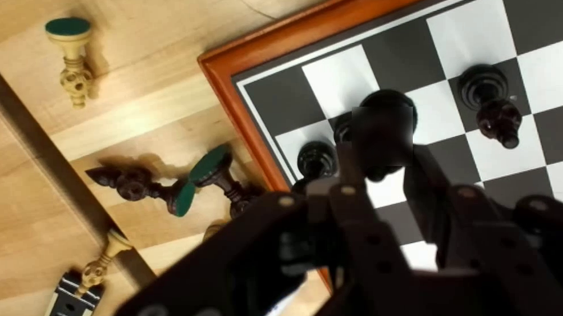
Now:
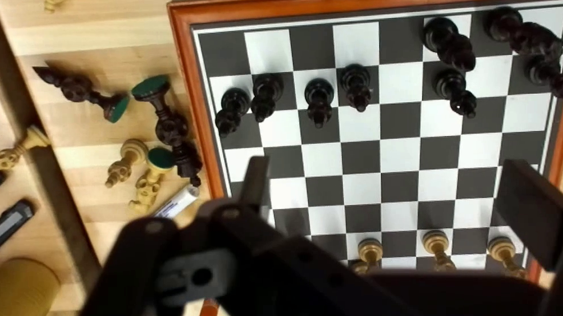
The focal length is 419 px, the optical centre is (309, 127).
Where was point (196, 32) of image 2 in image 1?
[241, 84]
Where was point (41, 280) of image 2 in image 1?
out of view
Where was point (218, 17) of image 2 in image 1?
[263, 57]
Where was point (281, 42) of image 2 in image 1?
[356, 65]
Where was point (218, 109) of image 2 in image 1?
[297, 175]
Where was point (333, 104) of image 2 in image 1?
[454, 133]
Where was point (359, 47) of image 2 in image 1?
[477, 38]
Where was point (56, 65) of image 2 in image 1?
[110, 161]
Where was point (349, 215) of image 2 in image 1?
hidden
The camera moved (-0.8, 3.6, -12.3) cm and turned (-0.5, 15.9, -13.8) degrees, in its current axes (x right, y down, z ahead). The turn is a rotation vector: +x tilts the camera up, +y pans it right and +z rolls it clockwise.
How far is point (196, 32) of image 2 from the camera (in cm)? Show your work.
In image 1: (241, 84)
Lens distortion: small
With the camera's turn undone = (241, 84) rotated by (0.5, -15.9, 13.8) degrees = (128, 45)
Parallax in x = 128 - 196 = -68 px
Pixels from centre = 128 - 309 = -181 px
Depth = (focal length · move right - pixels from centre · move ahead) / parallax = (419 · (-0.8) - (-181) · (-12.3)) / (-68) = (-335.2 - 2226.3) / (-68) = -2561.5 / (-68) = 37.7 cm
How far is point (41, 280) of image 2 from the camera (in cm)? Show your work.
In image 1: out of view, so can't triangulate
Depth by eye ≈ 52.3 cm
